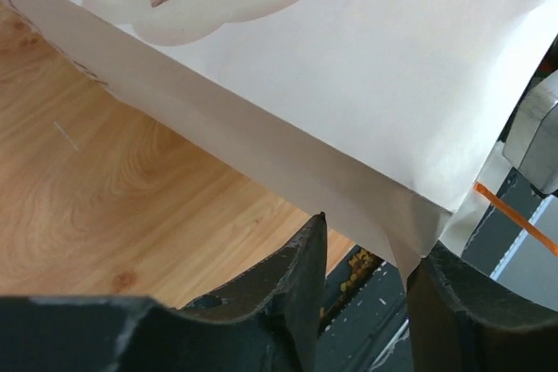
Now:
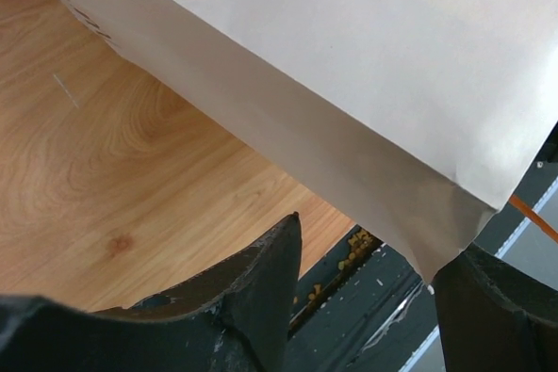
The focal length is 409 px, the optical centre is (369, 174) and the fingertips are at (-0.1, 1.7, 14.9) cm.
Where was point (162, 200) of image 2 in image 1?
[163, 234]
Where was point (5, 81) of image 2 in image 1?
[9, 131]
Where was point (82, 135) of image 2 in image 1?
[83, 177]
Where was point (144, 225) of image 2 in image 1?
[147, 260]
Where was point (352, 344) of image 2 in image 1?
[358, 365]
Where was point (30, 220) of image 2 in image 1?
[37, 263]
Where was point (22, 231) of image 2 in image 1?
[29, 273]
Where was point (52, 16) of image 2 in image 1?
[51, 68]
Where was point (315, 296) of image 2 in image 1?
[320, 318]
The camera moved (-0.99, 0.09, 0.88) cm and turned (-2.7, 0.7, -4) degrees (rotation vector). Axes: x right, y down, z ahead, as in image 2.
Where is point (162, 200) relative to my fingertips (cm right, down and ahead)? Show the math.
In image 1: (163, 234)
Lens distortion: small
Without the rotation = (163, 234) rotated by (2.7, -0.7, 4) degrees = (155, 200)
Shift in x = 155 - 162 = -7 px, too small to triangulate
Depth ~ 28.7 cm
Right of the camera = (x - centre x) * depth / focal length = (162 - 369) * 28.7 / 409 = -14.5 cm
Down from the camera = (y - centre y) * depth / focal length = (200 - 174) * 28.7 / 409 = 1.8 cm
From the fingertips = (right, down, depth) - fingertips = (-14.5, 1.8, 28.7) - (-0.1, 1.7, 14.9) = (-14.4, 0.1, 13.8) cm
Is that point where the fingertips would close? no
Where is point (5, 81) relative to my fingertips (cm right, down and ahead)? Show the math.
In image 1: (9, 131)
Lens distortion: small
Without the rotation = (9, 131) rotated by (2.7, -0.7, 4) degrees = (2, 85)
Shift in y = 85 - 81 = 4 px, too small to triangulate
Depth ~ 23.8 cm
Right of the camera ~ -21.5 cm
Down from the camera ~ -5.5 cm
From the fingertips = (right, down, depth) - fingertips = (-21.5, -5.5, 23.8) - (-0.1, 1.7, 14.9) = (-21.4, -7.2, 8.9) cm
Is that point where the fingertips would close? no
